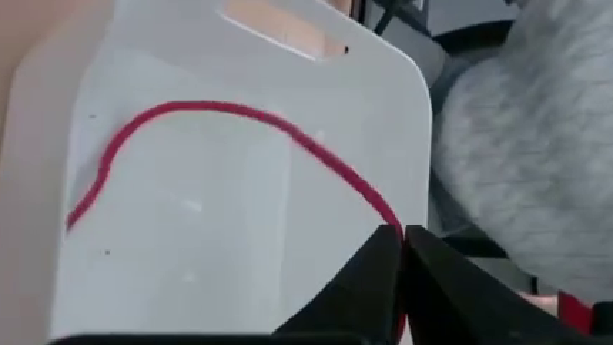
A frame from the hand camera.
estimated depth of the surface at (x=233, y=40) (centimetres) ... 18.5
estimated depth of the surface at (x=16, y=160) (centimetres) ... 13.8
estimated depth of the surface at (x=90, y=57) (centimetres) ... 10.8
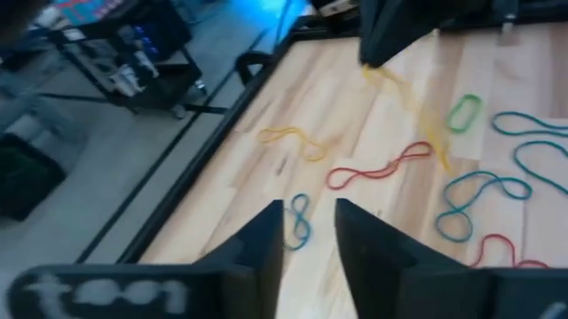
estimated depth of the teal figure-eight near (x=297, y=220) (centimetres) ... 38.0
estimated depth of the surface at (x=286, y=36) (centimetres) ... 69.2
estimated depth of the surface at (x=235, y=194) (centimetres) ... 44.7
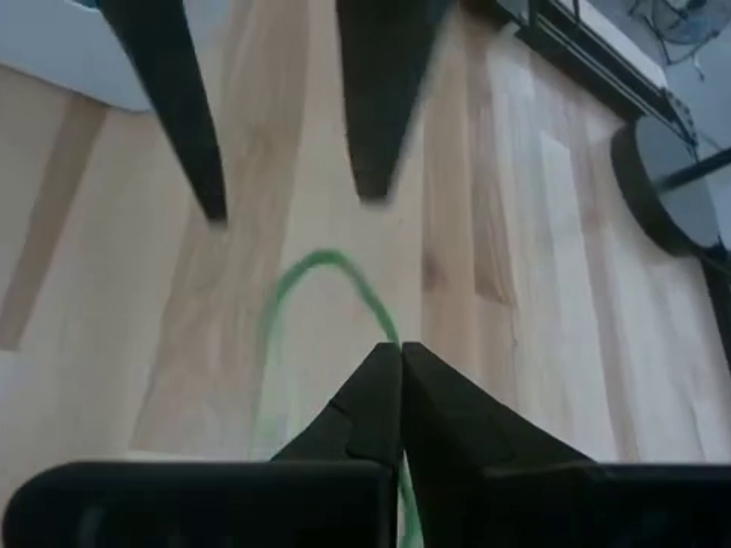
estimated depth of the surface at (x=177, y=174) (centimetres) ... 22.0
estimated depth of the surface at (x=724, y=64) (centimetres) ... 405.6
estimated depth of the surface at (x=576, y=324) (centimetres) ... 36.7
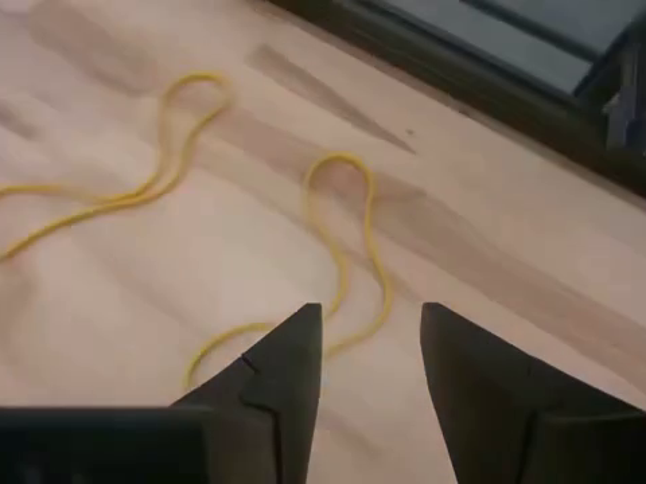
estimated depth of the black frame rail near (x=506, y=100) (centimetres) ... 23.1
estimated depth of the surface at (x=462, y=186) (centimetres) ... 21.5
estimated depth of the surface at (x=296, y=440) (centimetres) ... 7.2
